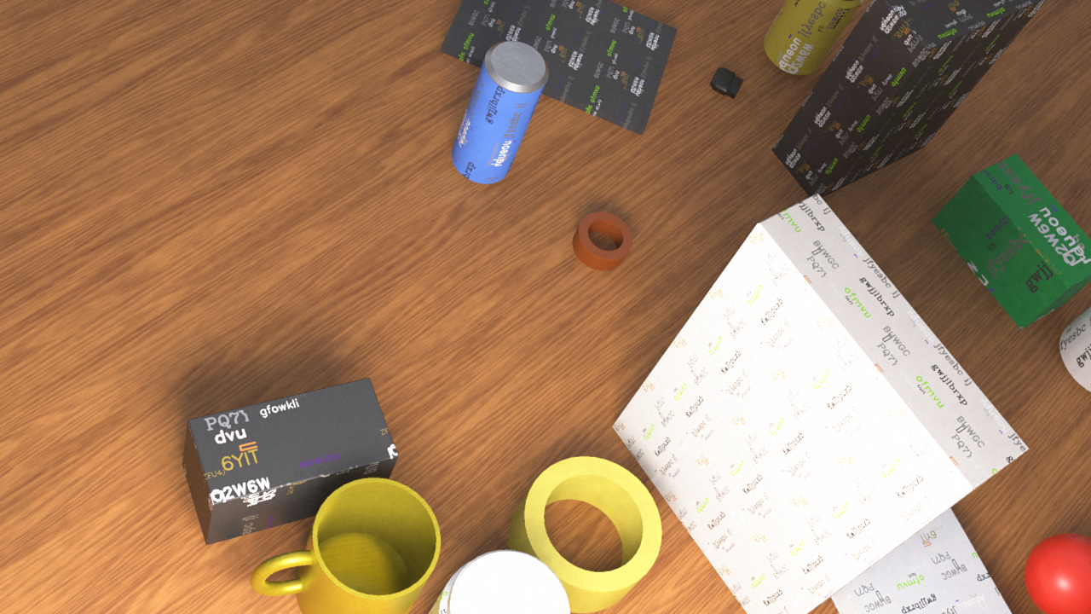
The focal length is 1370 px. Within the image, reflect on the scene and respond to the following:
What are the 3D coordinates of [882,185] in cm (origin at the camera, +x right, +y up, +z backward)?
(32.5, 11.7, -131.9)

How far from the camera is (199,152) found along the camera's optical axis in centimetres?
112.7

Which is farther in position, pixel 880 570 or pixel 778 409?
pixel 880 570

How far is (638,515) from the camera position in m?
1.02

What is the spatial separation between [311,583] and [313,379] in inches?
7.56

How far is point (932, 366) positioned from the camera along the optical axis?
2.742 feet

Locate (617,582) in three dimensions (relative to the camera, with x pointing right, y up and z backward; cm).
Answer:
(5.2, -19.7, -98.1)

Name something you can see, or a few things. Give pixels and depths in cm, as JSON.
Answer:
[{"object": "book", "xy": [578, 49], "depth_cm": 128.8}, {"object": "can", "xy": [499, 111], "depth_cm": 110.2}]

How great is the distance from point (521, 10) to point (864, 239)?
1.271ft

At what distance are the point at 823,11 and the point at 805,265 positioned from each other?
1.676 ft

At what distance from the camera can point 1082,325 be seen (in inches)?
48.83

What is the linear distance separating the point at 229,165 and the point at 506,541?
38.7 cm

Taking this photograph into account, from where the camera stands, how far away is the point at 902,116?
1220 millimetres

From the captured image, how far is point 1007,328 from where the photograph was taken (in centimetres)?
126.9

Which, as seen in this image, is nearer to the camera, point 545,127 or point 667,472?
point 667,472

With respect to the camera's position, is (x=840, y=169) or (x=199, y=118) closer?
(x=199, y=118)

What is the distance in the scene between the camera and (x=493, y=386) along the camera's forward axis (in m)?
1.09

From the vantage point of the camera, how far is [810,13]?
1.29 metres
